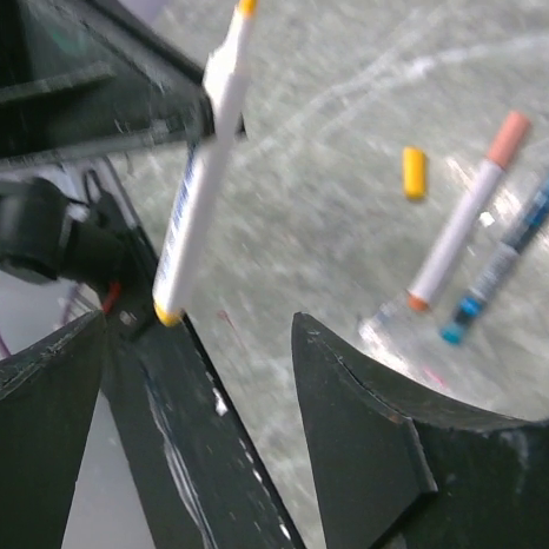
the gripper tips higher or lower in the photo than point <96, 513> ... Higher.
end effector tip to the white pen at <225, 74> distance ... 0.075 metres.
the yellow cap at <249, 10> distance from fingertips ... 0.092 metres.
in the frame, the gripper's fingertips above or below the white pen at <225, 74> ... Below.
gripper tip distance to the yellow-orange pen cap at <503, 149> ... 0.217 metres.
